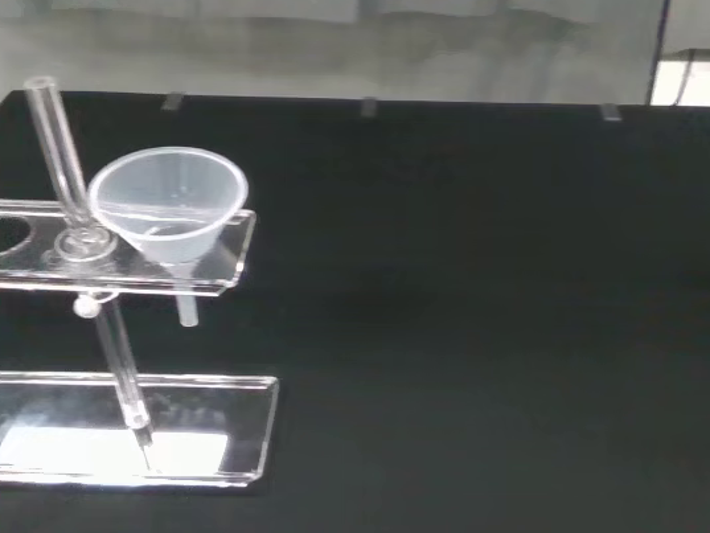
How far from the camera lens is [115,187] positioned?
0.49 meters

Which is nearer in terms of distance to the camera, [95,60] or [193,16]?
[193,16]

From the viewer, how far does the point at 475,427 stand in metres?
0.61

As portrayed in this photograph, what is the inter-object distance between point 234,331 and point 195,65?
80.0 centimetres

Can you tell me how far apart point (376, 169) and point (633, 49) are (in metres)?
0.66

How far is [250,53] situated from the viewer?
134.9 cm

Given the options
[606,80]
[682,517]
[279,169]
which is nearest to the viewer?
[682,517]

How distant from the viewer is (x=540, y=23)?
1285 mm

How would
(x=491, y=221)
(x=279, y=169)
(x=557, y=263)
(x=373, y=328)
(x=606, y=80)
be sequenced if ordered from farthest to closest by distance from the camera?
(x=606, y=80)
(x=279, y=169)
(x=491, y=221)
(x=557, y=263)
(x=373, y=328)

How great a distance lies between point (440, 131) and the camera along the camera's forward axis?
95.9 cm

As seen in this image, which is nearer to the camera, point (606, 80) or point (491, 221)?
point (491, 221)

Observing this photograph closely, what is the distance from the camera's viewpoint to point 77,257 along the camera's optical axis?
0.49 m

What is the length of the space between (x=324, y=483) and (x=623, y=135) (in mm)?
589

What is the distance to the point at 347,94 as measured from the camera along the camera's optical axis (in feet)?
4.56

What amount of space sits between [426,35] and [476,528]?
948 millimetres

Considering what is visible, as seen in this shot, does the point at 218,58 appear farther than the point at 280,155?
Yes

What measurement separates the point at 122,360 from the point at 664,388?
41.4 centimetres

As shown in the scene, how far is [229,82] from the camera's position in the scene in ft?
4.56

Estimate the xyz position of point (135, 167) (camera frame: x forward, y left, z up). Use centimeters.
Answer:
(49.5, 13.2, 6.0)

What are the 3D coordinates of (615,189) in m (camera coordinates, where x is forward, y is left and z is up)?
(0.858, -0.279, 0.083)

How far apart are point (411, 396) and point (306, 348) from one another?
0.335ft

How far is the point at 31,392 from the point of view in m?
0.65

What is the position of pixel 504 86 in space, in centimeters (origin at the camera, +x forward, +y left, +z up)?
(137.2, -25.6, 30.9)
